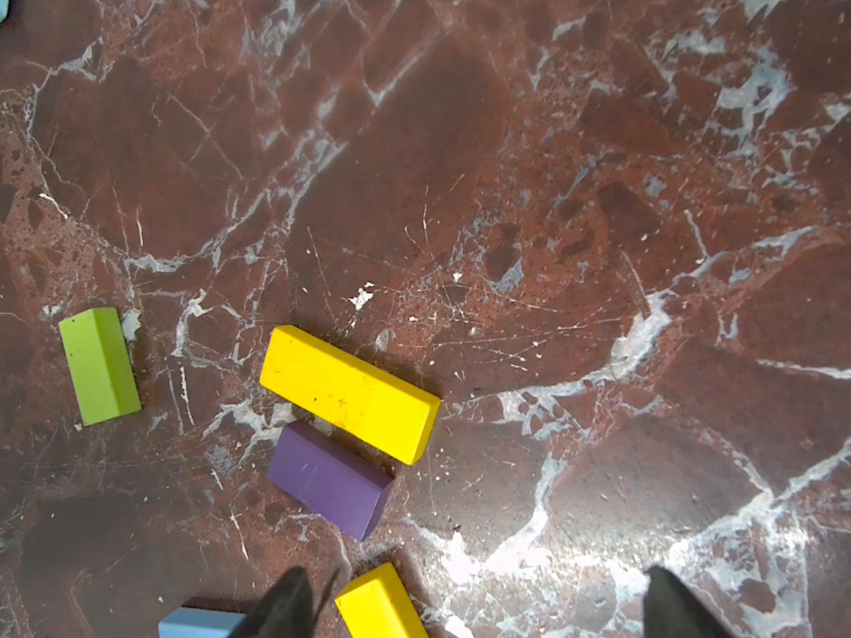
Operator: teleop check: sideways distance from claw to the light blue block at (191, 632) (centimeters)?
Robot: Left 16.1 centimeters
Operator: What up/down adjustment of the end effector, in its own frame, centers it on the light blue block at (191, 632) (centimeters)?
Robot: Down 18.1 centimeters
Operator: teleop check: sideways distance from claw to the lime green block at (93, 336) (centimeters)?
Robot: Left 22.3 centimeters
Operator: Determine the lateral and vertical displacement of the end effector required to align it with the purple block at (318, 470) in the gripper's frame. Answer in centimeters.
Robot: Left 8.0 centimeters, down 8.4 centimeters
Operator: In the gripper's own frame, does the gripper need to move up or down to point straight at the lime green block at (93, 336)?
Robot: Down
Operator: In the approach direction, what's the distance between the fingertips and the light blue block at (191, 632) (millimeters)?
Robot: Approximately 101 millimeters
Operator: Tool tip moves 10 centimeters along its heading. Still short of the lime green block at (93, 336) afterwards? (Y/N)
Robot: Y
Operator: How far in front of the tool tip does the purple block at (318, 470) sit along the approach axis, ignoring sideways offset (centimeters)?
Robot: Approximately 11.7 centimeters
